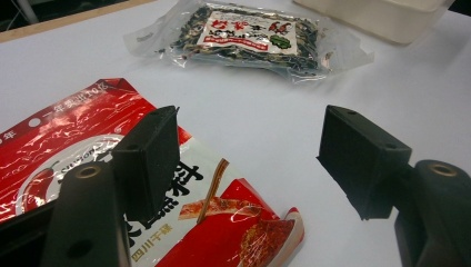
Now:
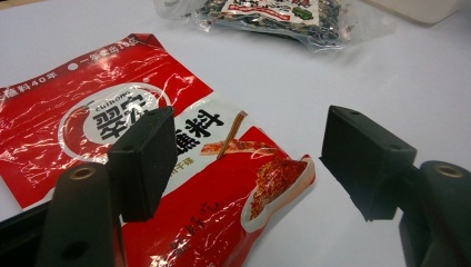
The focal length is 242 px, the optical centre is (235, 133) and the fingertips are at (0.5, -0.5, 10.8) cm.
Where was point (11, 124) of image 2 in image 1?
out of view
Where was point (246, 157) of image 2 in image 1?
[228, 219]
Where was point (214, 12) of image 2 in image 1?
[190, 45]
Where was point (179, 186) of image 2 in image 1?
[155, 264]
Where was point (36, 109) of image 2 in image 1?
out of view
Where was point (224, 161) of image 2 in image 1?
[205, 226]
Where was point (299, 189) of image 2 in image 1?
[288, 251]
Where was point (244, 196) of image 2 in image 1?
out of view
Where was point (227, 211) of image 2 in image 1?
out of view
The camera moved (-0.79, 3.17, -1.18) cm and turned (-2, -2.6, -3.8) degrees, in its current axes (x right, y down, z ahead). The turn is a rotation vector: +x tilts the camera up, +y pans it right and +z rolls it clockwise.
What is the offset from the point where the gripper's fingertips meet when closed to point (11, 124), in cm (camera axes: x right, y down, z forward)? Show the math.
Same point in image 1: out of view, so can't triangulate
Depth by eye ≈ 17.0 cm
Right of the camera ≈ -15.9 cm
Down from the camera ≈ -0.7 cm
Offset = (right, down, depth) − fingertips = (-15.9, -0.7, 17.0) − (0.5, -0.5, 10.8) = (-16.4, -0.2, 6.2) cm
Between the fingers? no
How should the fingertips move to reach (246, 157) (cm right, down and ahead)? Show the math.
Same point in image 1: (228, 219)
Lens distortion: small
With the camera's turn undone = (228, 219) rotated by (2, 2.6, 3.8) degrees = (234, 209)
Shift in y = 209 − 157 = 52 px
Pixels from centre = 209 − 133 = 76 px
Depth = (focal length × move down − pixels from centre × move ahead) ÷ shift = (242 × 3.17 − 76 × (-1.18)) ÷ 52 = (767.14 − (-89.68)) ÷ 52 = 856.82 ÷ 52 = 16.5 cm
Right of the camera = (x − centre x) × depth ÷ focal length = (246 − 235) × 16.5 ÷ 242 = 0.8 cm
Down from the camera = (y − centre y) × depth ÷ focal length = (157 − 133) × 16.5 ÷ 242 = 1.6 cm
Offset = (right, down, depth) − fingertips = (0.8, 1.6, 16.5) − (0.5, -0.5, 10.8) = (0.3, 2.1, 5.7) cm
Between the fingers? no
